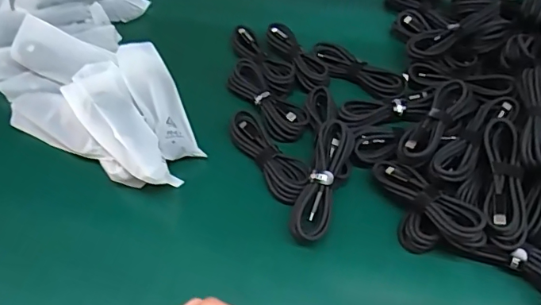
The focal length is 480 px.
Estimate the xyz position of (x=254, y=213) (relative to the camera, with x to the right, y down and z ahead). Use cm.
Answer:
(-1.5, 5.6, 44.1)

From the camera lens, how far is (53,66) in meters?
0.51

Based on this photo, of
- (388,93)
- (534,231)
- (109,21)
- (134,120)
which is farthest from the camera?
(109,21)

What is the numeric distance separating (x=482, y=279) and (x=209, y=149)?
0.899 ft

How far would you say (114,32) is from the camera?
572mm

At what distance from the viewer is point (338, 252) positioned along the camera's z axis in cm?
41.2

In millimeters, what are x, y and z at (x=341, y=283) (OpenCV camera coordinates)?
(58, 108, 394)

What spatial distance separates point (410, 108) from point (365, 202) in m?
0.11

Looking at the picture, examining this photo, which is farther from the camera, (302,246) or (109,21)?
(109,21)

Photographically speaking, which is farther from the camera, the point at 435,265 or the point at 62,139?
the point at 62,139

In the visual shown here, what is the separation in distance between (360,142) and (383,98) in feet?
0.23

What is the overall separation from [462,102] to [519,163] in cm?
8.2

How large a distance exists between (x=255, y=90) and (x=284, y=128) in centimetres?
5.5

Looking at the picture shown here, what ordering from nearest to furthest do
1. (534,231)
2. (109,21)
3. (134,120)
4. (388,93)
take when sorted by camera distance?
(534,231)
(134,120)
(388,93)
(109,21)

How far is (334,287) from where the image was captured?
0.39m

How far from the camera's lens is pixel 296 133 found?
0.48m

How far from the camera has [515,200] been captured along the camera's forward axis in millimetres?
383

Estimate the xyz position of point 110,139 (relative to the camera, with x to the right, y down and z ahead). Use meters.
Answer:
(-0.149, -0.012, 0.446)

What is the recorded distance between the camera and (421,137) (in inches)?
16.90

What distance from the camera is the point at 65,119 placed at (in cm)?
47.4

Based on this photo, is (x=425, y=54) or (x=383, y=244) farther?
(x=425, y=54)

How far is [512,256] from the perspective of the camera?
38.0cm

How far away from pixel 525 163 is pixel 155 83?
0.35 m
